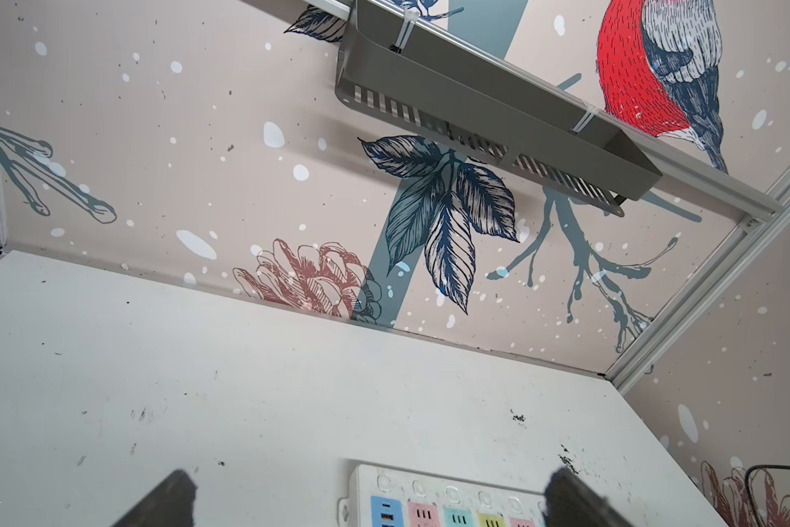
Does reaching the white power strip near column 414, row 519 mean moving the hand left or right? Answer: right
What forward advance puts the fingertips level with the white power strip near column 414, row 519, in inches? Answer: 6.5 inches
